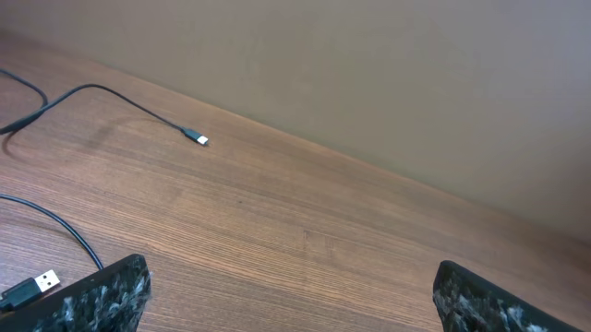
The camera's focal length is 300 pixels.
the USB plug at (25, 293) distance from fingertips (metres) = 0.228
